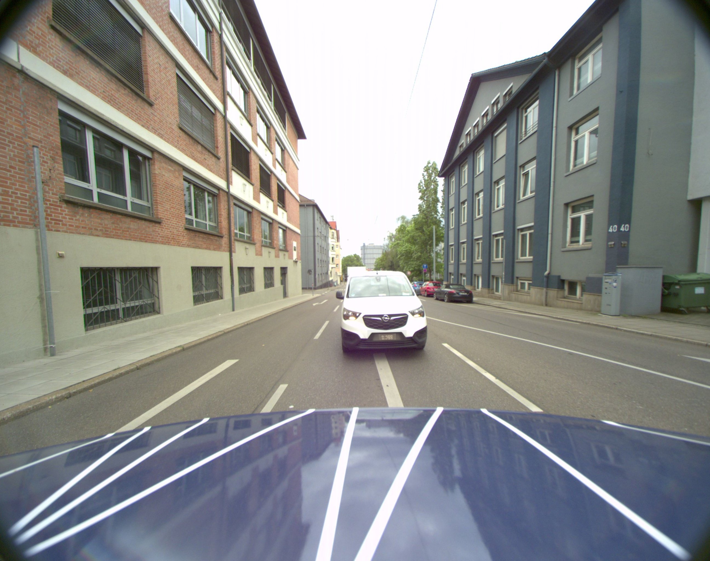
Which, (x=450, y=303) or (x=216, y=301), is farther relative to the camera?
(x=450, y=303)

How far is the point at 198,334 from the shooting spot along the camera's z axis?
8153mm

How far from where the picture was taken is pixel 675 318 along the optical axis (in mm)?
9025

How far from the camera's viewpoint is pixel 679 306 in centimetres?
894

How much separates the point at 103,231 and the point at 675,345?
15.0 metres

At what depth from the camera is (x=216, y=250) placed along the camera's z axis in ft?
38.0

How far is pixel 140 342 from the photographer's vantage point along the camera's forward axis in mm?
6895

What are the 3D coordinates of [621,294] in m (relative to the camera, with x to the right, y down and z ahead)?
(10.31, 0.45, 9.72)

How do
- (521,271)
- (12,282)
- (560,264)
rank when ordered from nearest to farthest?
(12,282) → (560,264) → (521,271)

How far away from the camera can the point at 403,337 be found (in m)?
4.60

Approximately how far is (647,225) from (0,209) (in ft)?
61.7

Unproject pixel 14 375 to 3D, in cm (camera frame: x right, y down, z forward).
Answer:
(-624, 168, 455)

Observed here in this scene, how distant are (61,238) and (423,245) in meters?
38.8

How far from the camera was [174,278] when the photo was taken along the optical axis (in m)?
8.81

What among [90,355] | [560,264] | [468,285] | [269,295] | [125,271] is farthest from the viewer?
[468,285]

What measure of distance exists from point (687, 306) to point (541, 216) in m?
6.96

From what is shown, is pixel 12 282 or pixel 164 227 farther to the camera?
pixel 164 227

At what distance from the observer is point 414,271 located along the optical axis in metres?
48.0

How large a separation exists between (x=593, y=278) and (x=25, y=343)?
59.4 ft

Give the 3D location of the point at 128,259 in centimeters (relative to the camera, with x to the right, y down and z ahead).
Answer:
(-648, -68, 709)

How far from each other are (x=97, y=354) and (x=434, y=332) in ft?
28.4

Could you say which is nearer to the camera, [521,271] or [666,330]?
[666,330]

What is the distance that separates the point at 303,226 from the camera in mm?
39846
